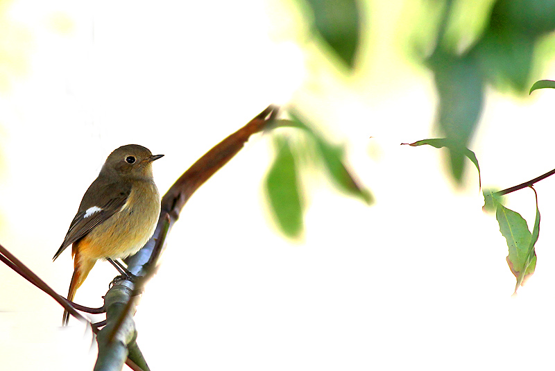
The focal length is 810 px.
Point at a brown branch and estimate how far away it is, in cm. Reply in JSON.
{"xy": [183, 195], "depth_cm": 46.6}
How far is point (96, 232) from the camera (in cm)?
61.4
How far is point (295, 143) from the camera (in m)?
0.428
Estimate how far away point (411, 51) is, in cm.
41.8
